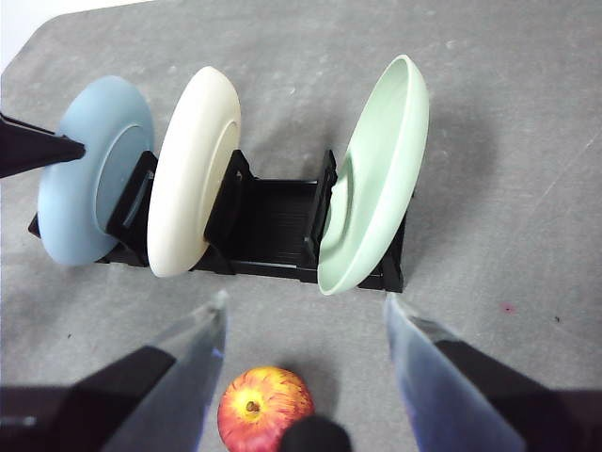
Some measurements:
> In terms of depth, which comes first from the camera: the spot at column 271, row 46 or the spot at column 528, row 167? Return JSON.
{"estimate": "spot at column 528, row 167"}
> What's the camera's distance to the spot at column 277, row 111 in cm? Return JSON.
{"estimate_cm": 56.7}
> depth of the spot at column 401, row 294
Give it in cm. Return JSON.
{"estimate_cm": 39.5}
